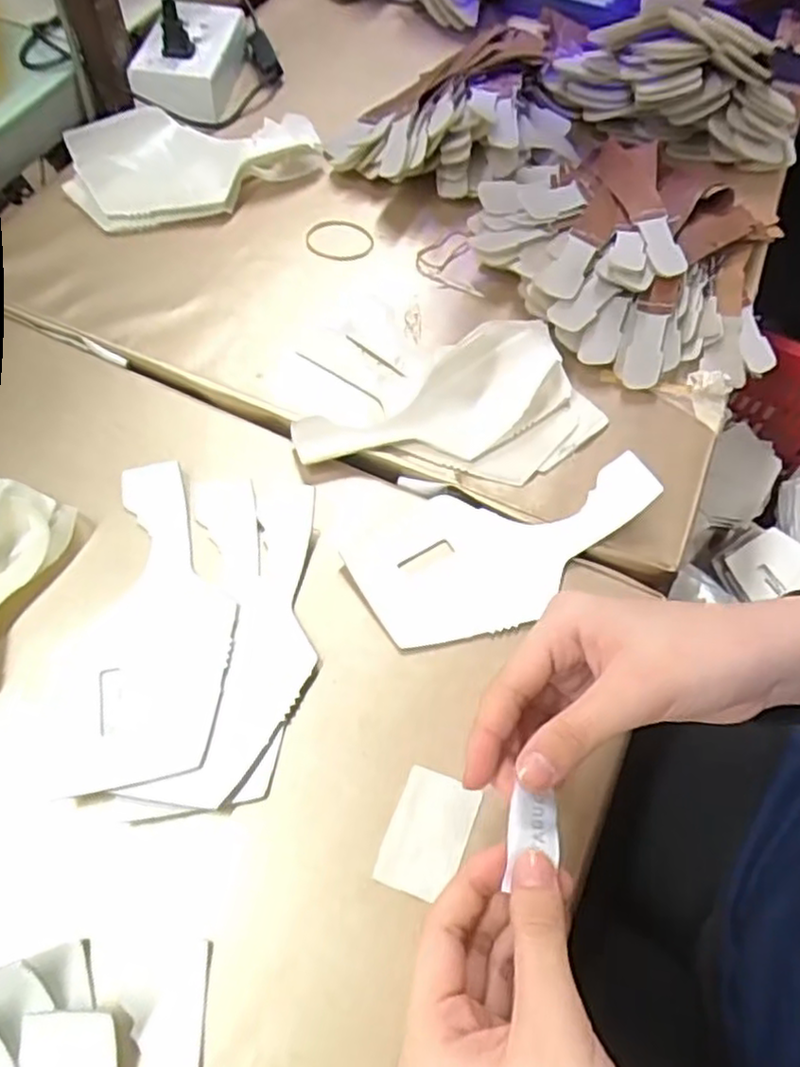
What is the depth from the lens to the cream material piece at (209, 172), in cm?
53.7
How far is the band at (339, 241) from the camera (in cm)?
53.4
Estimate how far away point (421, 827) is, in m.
0.33
